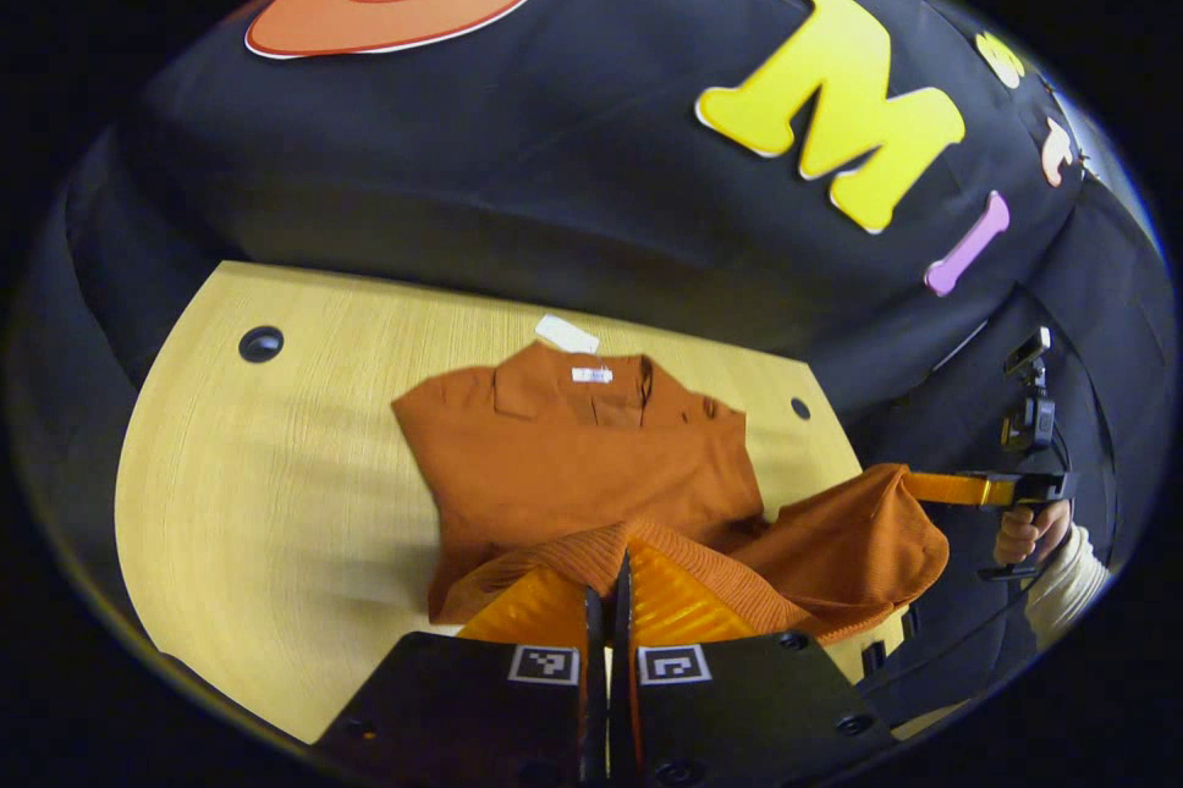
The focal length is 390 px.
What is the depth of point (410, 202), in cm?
32.2
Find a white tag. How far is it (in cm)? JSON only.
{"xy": [575, 341], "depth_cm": 53.3}
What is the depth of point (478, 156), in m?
0.290
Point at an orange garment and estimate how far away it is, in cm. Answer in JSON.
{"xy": [575, 466], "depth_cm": 38.9}
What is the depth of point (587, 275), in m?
0.479
